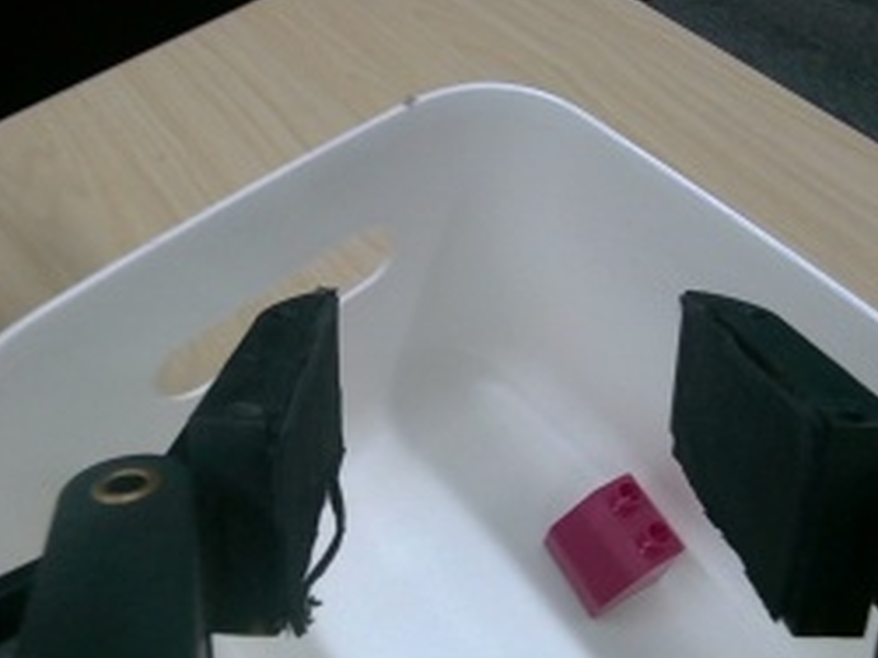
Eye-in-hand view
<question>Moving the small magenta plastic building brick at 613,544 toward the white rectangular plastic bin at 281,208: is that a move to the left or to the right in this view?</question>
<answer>left</answer>
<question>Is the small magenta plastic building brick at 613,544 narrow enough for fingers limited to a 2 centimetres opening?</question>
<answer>no</answer>
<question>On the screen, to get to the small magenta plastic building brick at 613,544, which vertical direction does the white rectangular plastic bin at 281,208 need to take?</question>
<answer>down</answer>
